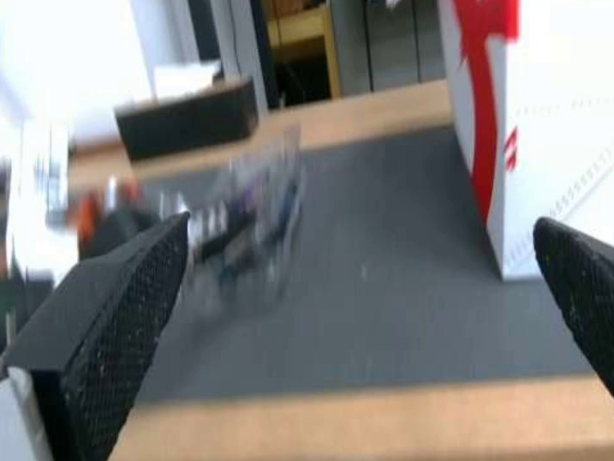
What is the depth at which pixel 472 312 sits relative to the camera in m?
0.29

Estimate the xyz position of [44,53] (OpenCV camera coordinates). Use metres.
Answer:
(-0.553, -0.281, 0.885)

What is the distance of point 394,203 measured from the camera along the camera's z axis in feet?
1.42

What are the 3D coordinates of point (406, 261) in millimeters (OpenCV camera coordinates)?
(84, 20, 351)

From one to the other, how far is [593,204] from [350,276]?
0.596 feet

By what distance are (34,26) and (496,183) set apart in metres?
0.95

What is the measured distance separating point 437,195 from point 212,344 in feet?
0.81

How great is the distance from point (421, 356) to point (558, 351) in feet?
0.27

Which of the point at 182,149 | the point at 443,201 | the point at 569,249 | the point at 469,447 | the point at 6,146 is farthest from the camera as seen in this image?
the point at 6,146

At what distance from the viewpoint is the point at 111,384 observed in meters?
0.08

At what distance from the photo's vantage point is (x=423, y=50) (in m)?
2.59

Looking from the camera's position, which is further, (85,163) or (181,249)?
(85,163)

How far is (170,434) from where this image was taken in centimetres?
27.0

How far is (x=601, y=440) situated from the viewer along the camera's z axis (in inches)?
7.88

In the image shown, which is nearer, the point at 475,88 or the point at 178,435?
the point at 178,435

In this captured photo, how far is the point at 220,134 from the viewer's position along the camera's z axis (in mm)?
736

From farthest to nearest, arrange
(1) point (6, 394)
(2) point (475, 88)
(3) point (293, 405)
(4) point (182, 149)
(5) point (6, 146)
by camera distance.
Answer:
(5) point (6, 146) > (4) point (182, 149) > (2) point (475, 88) > (3) point (293, 405) > (1) point (6, 394)

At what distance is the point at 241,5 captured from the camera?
128.3cm

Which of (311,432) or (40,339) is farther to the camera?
(311,432)

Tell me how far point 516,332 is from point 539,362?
0.078 feet

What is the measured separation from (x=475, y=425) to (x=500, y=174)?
0.432 feet

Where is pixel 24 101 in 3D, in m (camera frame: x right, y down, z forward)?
(-0.627, -0.215, 0.935)

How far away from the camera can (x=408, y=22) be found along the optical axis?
8.349 feet
